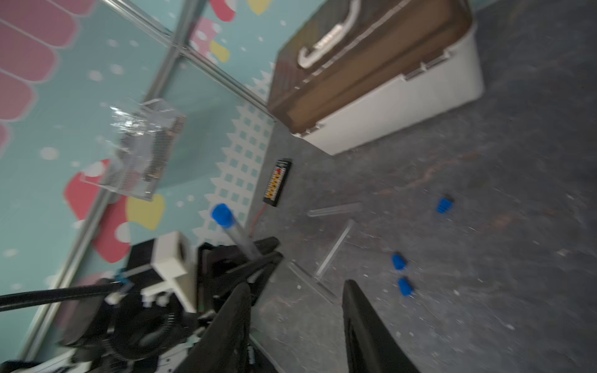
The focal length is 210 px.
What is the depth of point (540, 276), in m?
0.233
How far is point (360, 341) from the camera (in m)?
0.074
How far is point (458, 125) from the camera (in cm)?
35.1
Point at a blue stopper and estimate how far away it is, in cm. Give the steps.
Location: (222, 215)
Endpoints: (214, 207), (232, 225)
Apparent span = √((232 - 214)² + (225 - 207)²) = 25 px
True span ≈ 2.3 cm
Depth = focal length × true span / apparent span = 210 × 2.3 / 25 = 19.3 cm
